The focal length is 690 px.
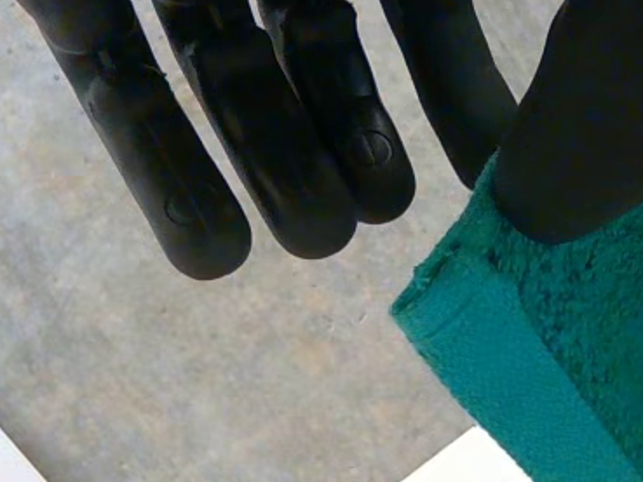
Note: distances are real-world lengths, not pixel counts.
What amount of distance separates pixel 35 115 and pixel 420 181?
1.130ft

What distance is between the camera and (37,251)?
2.081 feet

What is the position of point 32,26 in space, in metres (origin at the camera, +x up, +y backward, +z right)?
(0.185, -0.623, -0.248)

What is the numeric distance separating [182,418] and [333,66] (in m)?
0.56

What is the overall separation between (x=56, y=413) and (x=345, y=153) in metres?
0.59

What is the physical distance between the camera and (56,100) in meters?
0.63

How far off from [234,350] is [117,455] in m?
0.14

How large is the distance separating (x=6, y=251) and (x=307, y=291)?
0.880 ft

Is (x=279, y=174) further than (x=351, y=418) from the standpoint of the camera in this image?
No

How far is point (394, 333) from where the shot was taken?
64.1 cm

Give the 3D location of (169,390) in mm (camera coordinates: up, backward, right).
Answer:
(-139, -643, -138)

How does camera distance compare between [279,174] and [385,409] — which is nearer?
[279,174]

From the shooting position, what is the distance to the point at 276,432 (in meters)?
0.65

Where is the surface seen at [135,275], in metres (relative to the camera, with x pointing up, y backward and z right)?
(-0.032, -0.636, -0.166)

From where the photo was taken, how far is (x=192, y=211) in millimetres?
120

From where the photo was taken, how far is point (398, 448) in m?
0.65

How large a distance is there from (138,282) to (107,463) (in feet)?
0.56

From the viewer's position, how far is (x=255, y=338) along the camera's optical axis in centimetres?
64.0

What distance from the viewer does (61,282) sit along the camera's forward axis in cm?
63.6

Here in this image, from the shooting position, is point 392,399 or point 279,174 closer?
point 279,174

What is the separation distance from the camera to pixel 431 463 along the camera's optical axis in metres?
0.64
